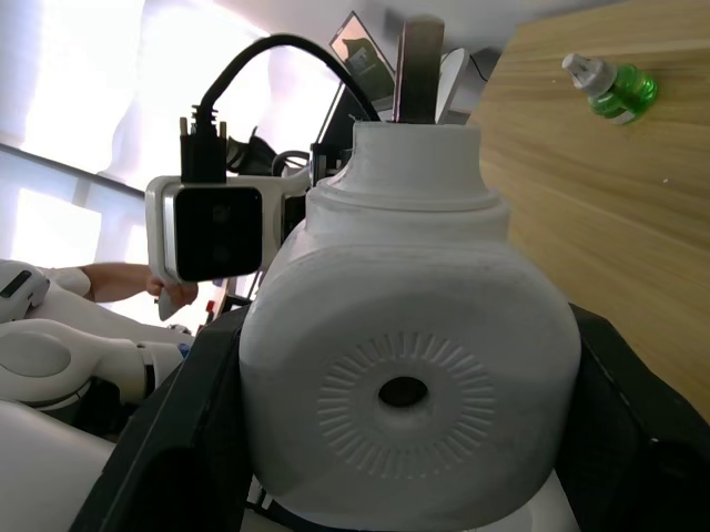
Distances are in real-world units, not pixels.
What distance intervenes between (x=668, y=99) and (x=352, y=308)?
396 millimetres

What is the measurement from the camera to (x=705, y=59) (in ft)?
1.054

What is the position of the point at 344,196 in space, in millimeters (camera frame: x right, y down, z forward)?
(-2, -12, 72)

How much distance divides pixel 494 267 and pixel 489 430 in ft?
0.092

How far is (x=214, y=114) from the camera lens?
0.182 m

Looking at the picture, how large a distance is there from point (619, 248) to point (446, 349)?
13.09 inches

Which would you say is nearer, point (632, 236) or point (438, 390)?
point (438, 390)

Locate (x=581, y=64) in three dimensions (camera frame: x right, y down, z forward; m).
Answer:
(0.184, -0.165, 0.346)

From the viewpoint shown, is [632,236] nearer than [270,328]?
No

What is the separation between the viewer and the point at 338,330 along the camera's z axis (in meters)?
0.066

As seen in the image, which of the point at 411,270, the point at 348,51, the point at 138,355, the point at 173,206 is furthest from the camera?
the point at 348,51

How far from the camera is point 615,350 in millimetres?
69

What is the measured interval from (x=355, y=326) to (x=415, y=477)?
3.1 cm

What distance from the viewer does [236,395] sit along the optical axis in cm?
7.2

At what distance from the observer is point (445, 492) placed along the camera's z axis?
7.6cm

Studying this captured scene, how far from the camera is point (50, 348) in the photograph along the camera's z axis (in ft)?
0.946

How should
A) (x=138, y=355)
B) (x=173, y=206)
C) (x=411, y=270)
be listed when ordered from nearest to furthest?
(x=411, y=270) → (x=173, y=206) → (x=138, y=355)

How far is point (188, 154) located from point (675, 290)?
1.013 ft

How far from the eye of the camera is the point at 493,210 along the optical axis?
0.071m

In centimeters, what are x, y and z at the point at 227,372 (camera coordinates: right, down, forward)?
(-2.0, 1.7, 6.9)

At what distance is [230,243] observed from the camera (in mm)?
186

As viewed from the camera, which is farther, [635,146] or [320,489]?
[635,146]
